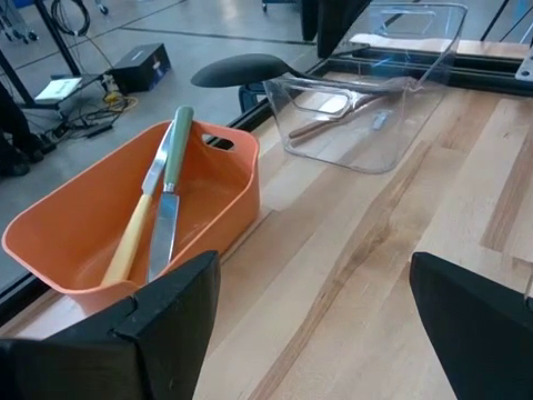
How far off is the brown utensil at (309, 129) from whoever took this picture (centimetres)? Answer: around 41.0 centimetres
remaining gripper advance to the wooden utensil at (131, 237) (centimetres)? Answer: around 20.4 centimetres
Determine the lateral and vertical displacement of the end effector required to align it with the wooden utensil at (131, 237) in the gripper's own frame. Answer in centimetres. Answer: 15.2 centimetres to the left; 8.7 centimetres down
